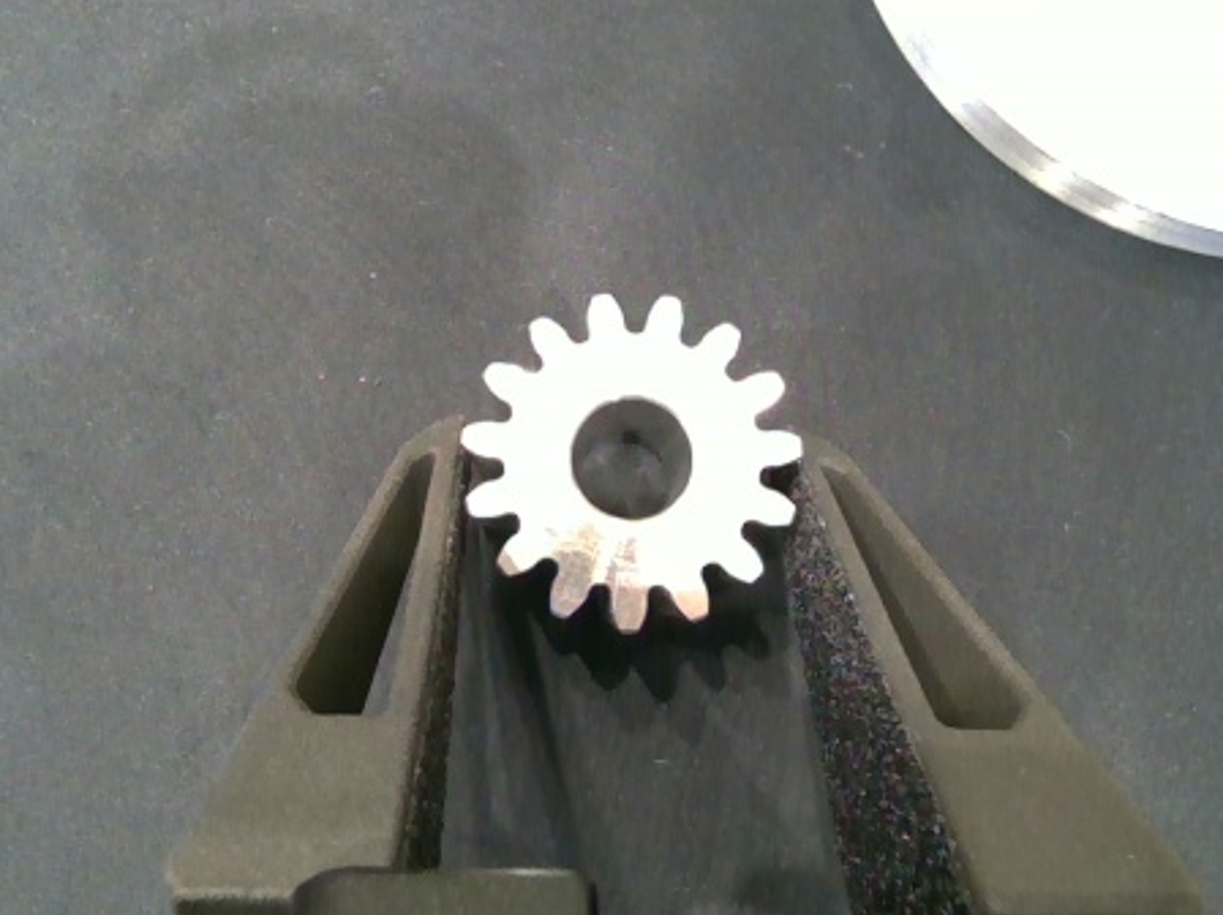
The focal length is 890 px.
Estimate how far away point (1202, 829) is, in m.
0.133
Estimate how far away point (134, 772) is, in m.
0.128
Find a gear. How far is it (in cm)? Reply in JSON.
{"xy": [633, 398], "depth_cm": 11.2}
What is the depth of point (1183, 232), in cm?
13.8
